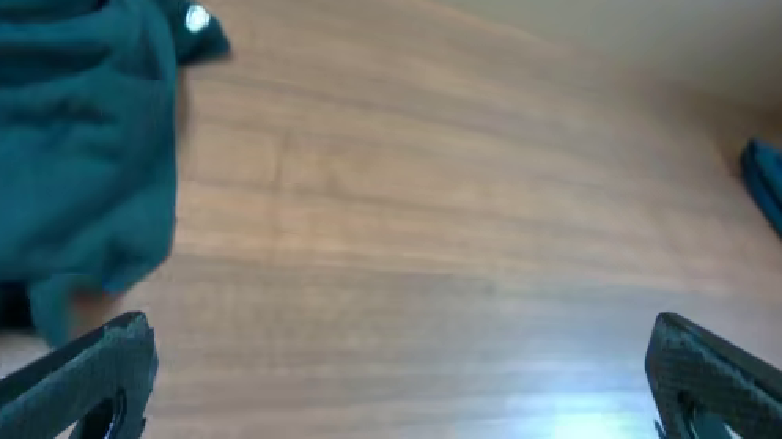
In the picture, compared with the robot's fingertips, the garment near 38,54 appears higher.
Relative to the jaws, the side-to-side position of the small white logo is 15.3 cm to the left.
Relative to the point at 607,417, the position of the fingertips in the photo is higher.
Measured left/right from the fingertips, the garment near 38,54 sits 17.5 cm to the left.
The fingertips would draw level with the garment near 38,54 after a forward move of 16.8 cm.
